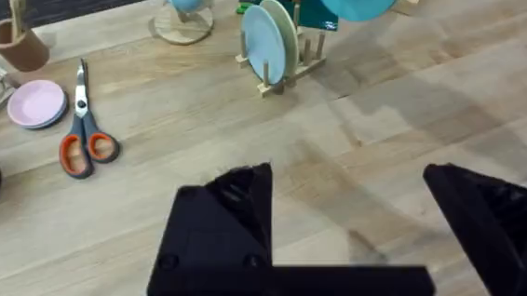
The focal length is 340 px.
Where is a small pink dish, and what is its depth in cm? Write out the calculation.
Pixel: (38, 101)
Endpoints: (6, 104), (67, 104)
Size in pixels = 67 − 6 = 61 px
Actual size ≈ 8.7 cm
Distance from the camera = focal length × actual size / size in pixels = 340 × 8.7 / 61 = 48.5 cm
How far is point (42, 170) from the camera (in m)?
0.479
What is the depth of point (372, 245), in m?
0.447
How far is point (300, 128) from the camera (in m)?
0.517
